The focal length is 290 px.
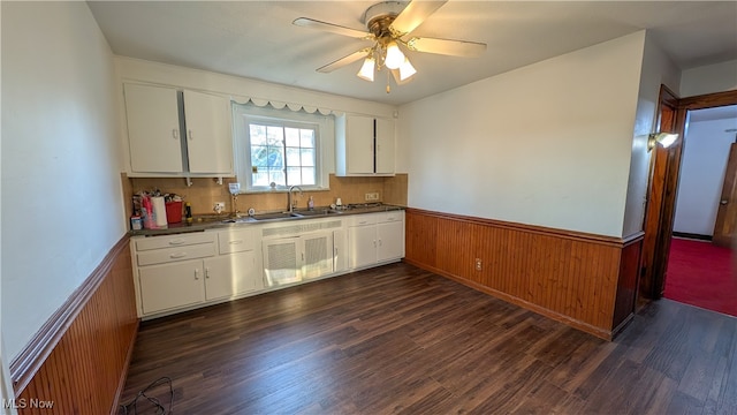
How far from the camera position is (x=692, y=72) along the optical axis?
109 inches

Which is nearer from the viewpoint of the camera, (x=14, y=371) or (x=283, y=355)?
(x=14, y=371)

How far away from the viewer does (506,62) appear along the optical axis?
271 cm

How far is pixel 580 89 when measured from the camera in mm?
2461

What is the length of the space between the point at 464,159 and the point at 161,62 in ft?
10.8

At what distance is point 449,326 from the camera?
2.60 m

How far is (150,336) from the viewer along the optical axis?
243 centimetres

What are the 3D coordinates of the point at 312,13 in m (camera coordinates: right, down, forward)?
(-0.36, -1.26, 1.85)

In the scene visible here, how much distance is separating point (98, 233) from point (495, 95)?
353 centimetres

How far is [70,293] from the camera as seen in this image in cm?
123

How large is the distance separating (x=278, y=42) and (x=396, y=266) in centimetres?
315

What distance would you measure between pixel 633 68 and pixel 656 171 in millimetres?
1438

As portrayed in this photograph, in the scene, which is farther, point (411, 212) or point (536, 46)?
point (411, 212)

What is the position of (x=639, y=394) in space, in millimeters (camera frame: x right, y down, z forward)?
(1710, 1180, 1805)

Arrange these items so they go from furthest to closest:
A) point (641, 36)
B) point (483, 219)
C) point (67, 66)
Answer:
1. point (483, 219)
2. point (641, 36)
3. point (67, 66)

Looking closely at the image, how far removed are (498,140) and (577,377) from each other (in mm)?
2214

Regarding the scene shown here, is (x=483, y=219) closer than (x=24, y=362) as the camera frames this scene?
No

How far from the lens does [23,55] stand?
3.26 ft

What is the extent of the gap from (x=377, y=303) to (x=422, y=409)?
1.37 metres

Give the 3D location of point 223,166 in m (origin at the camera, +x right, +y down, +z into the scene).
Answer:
(-1.58, -0.45, 3.12)

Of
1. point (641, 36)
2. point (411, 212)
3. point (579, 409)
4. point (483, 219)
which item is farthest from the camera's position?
point (411, 212)

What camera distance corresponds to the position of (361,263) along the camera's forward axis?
4.01 m

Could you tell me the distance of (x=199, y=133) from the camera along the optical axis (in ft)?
9.68
